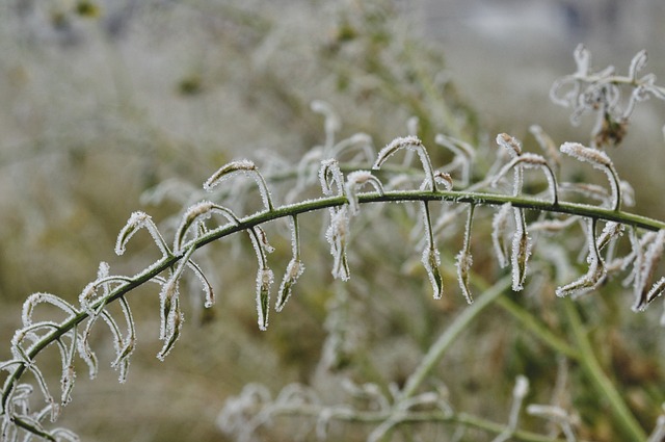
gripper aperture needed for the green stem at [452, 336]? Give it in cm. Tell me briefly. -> Best guess: 0.4 centimetres.
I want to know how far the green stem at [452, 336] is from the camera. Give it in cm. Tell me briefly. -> 35.6 centimetres, roughly.
